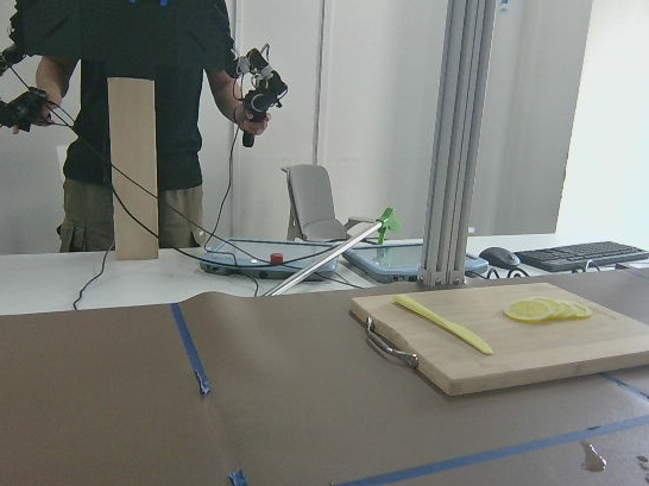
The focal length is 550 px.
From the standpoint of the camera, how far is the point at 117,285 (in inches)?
42.70

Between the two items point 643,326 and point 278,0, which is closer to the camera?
point 643,326

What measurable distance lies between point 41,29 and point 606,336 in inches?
44.30

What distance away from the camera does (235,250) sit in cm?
127.0

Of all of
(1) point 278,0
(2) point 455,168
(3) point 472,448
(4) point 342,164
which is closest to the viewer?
(3) point 472,448

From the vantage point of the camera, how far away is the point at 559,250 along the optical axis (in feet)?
4.966

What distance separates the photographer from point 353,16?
103.96 inches

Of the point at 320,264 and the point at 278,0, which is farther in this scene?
the point at 278,0

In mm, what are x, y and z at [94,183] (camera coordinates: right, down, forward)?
(-617, -159, 1497)

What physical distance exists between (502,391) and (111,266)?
936 millimetres

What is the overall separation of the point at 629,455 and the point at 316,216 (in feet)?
6.368

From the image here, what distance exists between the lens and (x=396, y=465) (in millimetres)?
404

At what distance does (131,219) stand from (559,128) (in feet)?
6.550

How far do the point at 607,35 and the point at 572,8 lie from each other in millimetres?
190

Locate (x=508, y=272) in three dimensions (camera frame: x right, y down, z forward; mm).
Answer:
(438, 71, 1313)

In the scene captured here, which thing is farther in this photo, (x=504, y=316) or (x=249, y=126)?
(x=249, y=126)

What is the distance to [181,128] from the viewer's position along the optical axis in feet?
5.221

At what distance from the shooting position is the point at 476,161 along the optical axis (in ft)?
2.597

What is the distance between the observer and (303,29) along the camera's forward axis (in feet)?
8.428

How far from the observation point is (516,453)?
0.427 metres

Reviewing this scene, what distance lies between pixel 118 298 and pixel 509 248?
3.445 feet

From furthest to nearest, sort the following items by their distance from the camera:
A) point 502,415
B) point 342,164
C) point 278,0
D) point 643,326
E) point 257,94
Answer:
point 342,164 → point 278,0 → point 257,94 → point 643,326 → point 502,415

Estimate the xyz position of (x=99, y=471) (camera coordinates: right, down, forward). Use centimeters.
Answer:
(-15.7, 15.9, 38.3)
